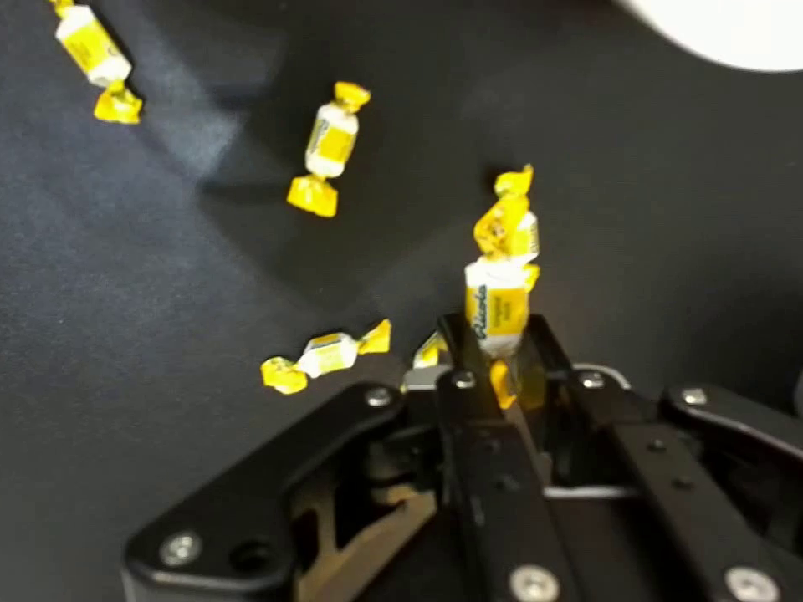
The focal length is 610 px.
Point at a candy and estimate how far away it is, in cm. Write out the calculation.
Position in the image: (314, 197)
Edges: (309, 211), (349, 83)
Size in the image = sqrt((349 - 309)**2 + (211 - 83)**2) = 134 px
Real size ~ 5.3 cm
Distance from the camera = focal length * real size / size in the image = 610 * 5.3 / 134 = 24.1 cm
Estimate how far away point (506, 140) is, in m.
0.268
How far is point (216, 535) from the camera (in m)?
0.085
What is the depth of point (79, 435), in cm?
28.9
